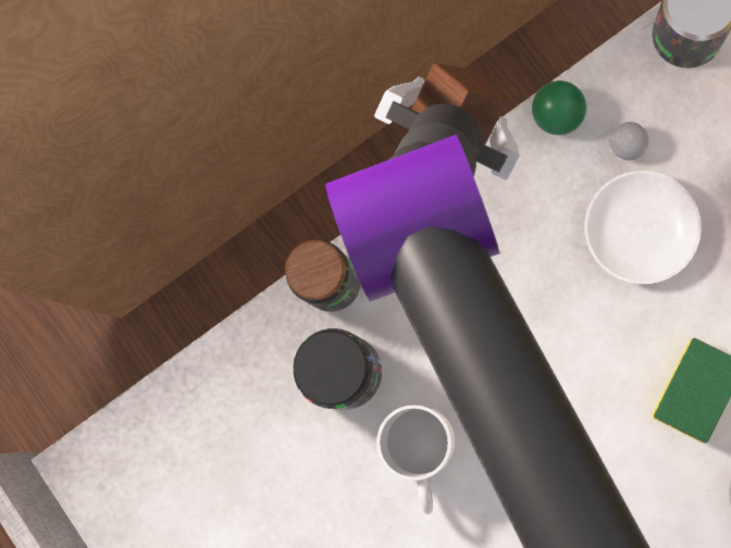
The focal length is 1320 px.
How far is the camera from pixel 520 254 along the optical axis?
4.561ft

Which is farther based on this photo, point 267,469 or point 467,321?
point 267,469

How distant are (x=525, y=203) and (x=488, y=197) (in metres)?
0.040

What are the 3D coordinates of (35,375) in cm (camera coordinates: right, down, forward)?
(-59.8, 18.4, 239.4)

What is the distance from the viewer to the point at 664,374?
1360 mm

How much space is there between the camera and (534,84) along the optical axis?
7.711ft

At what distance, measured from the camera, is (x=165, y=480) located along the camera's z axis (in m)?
1.406

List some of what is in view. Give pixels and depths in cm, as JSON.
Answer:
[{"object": "bowl", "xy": [642, 227], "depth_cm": 137.5}, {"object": "ball", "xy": [629, 140], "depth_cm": 135.1}, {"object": "can", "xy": [693, 29], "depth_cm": 128.5}, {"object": "mug", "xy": [416, 447], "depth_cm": 137.6}]

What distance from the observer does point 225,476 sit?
1.399 m

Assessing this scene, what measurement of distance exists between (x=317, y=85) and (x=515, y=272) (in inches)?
25.41

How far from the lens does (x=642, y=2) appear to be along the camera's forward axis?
2345mm

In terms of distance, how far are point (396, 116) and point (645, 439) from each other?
49.4 cm

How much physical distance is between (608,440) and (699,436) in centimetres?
9.3

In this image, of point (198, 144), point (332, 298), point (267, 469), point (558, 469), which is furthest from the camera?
point (198, 144)

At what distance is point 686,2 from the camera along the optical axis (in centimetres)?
128.9

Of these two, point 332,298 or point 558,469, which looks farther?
point 332,298

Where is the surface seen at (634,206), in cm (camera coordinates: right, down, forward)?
(28.1, -7.1, 137.8)

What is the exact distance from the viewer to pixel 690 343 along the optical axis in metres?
1.335
